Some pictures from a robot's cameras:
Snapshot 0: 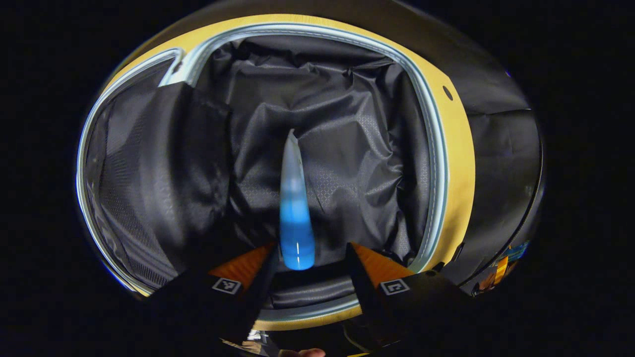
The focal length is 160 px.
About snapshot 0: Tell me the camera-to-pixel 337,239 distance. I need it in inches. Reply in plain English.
Looks like 6.1 in.
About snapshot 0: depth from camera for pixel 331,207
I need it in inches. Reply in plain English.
About 6.0 in.
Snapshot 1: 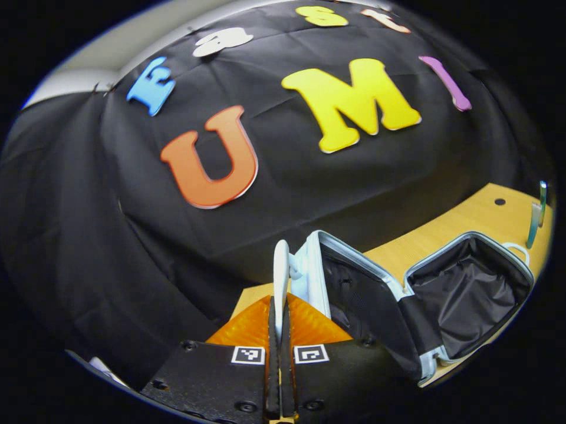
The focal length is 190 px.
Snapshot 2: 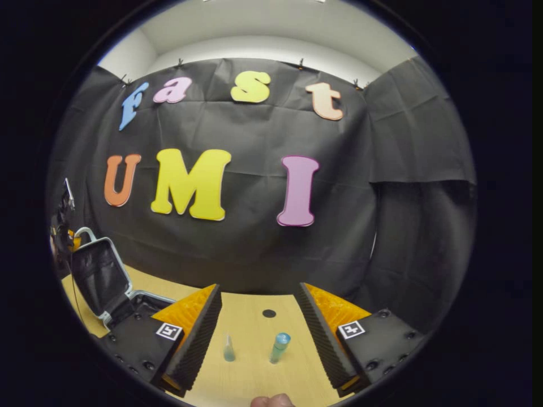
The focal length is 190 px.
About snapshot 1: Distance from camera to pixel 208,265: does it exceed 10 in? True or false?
true
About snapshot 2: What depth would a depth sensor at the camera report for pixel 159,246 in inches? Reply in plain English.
Roughly 28.6 in from the viewpoint.
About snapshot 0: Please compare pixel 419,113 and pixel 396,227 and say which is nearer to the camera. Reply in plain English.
Pixel 419,113, I think.
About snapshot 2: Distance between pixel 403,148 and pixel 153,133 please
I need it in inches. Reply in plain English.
It comes to 45.0 in.
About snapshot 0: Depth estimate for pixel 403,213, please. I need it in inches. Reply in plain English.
It's roughly 6.6 in from the lens.
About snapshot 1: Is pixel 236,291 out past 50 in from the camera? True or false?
false
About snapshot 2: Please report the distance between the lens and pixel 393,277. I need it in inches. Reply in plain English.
I'd estimate 25.6 in.
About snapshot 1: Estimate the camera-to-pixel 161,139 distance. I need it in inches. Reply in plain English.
The camera is 19.0 in from pixel 161,139.
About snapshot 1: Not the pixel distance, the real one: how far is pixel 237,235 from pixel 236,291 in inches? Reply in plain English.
About 10.1 in apart.
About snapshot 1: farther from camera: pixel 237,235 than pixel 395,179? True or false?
true
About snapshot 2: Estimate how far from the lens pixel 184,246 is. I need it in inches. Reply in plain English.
Pixel 184,246 sits about 28.9 in away.
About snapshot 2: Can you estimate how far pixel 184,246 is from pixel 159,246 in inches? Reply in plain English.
roughly 5.2 in
